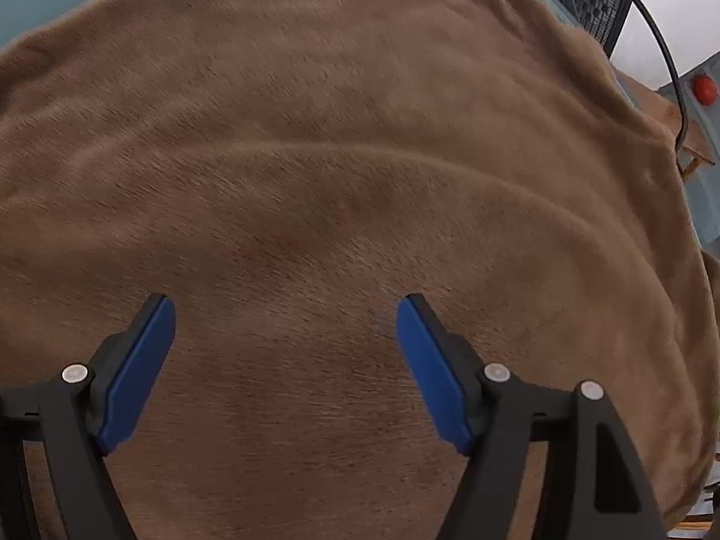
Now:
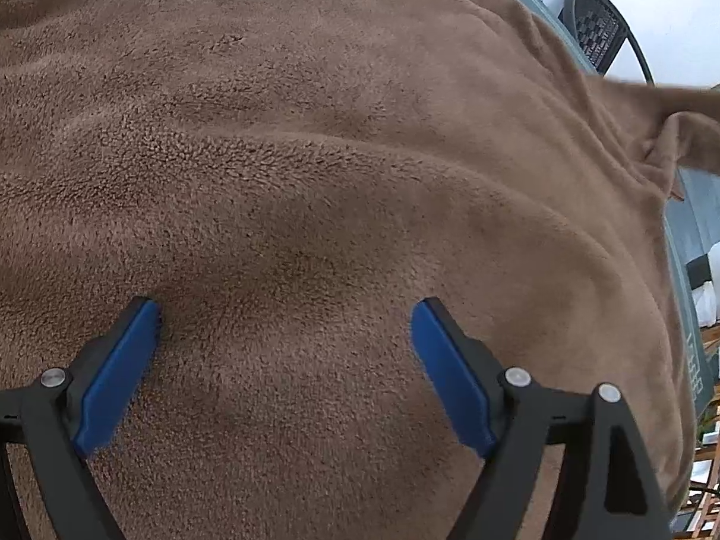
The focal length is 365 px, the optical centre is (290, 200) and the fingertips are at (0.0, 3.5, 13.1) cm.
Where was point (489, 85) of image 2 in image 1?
[453, 72]
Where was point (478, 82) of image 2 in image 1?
[441, 71]
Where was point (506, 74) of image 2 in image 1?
[473, 58]
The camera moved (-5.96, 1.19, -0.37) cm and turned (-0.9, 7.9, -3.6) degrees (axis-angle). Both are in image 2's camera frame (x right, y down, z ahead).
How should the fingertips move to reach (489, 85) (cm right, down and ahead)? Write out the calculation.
Match in image 1: (453, 72)
Lens distortion: too large to triangulate
Depth ≈ 20.5 cm
Right of the camera ≈ 13.1 cm
Down from the camera ≈ -7.5 cm
Offset = (right, down, depth) − fingertips = (13.1, -7.5, 20.5) − (0.0, 3.5, 13.1) = (13.1, -11.0, 7.4) cm
If I closed now, would that point be between the fingertips? no
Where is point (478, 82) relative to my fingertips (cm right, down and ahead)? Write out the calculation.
Match in image 1: (441, 71)
Lens distortion: too large to triangulate
Depth ≈ 20.3 cm
Right of the camera ≈ 12.1 cm
Down from the camera ≈ -7.6 cm
Offset = (right, down, depth) − fingertips = (12.1, -7.6, 20.3) − (0.0, 3.5, 13.1) = (12.1, -11.1, 7.2) cm
If I closed now, would that point be between the fingertips? no
